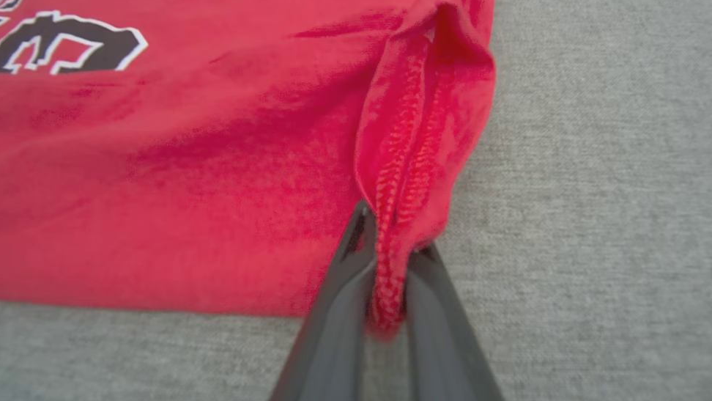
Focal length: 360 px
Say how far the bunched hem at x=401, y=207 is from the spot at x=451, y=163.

approximately 1.9 cm

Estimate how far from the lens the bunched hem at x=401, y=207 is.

approximately 9.1 cm

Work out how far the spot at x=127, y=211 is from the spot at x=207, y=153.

approximately 2.8 cm

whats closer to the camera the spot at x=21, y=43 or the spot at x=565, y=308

the spot at x=565, y=308

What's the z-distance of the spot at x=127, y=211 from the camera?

approximately 10.7 cm

